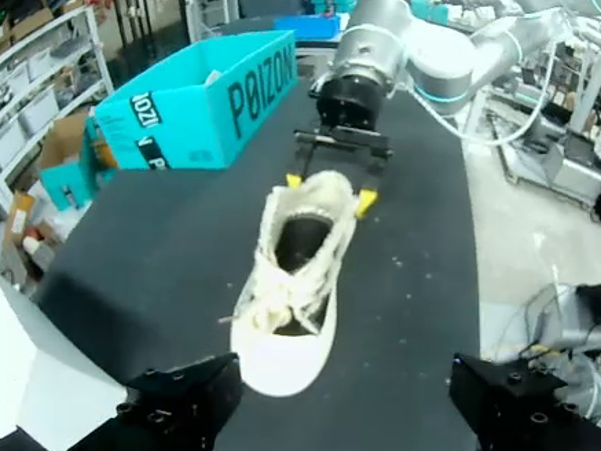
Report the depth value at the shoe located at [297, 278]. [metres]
0.231 m.
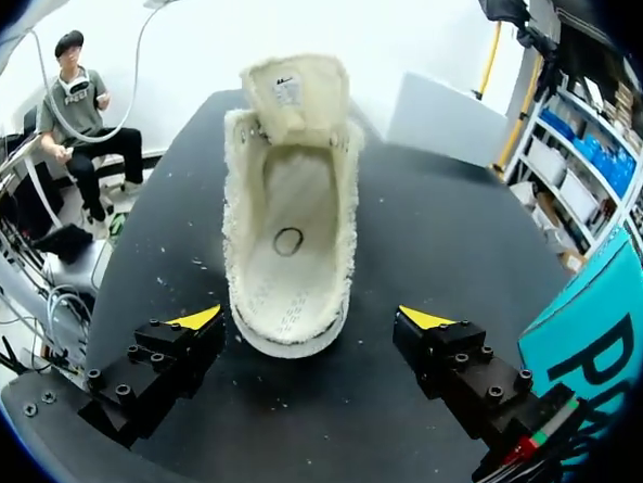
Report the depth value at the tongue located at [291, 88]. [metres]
0.161 m.
